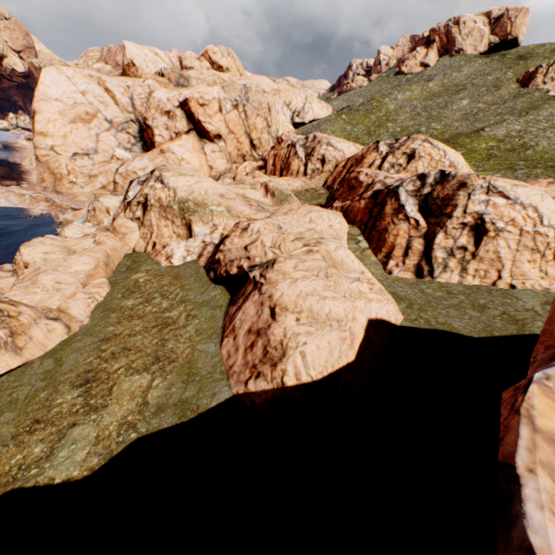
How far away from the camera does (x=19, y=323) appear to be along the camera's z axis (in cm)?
1384

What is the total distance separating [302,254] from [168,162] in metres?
45.3

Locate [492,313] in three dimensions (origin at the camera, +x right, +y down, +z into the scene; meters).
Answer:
(11.27, 1.89, 14.57)

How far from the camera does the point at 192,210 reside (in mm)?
24094

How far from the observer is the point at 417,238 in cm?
1884

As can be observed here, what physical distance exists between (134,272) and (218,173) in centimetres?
3993

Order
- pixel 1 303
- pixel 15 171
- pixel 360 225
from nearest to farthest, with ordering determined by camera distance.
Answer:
pixel 1 303 < pixel 360 225 < pixel 15 171

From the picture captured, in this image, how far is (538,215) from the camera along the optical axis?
16703 millimetres

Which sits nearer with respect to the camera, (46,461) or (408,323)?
(46,461)

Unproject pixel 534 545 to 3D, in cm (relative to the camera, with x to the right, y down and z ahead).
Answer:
(180, 187, 194)

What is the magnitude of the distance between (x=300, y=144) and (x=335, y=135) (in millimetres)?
23461

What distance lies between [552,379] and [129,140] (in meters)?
70.5

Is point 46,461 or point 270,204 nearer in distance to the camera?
point 46,461

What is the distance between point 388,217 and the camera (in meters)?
20.5

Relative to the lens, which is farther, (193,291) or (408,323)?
(193,291)

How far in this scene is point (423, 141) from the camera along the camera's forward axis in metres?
31.0

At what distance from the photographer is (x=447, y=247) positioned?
58.2ft

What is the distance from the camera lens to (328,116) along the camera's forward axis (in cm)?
7312

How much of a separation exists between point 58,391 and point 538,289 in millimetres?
25467

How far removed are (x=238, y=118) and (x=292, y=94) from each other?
78.6 ft

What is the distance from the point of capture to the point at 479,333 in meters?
13.4

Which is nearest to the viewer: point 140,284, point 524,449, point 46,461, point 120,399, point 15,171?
point 524,449

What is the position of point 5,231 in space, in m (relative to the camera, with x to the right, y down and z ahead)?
(-29.74, -4.98, 30.36)
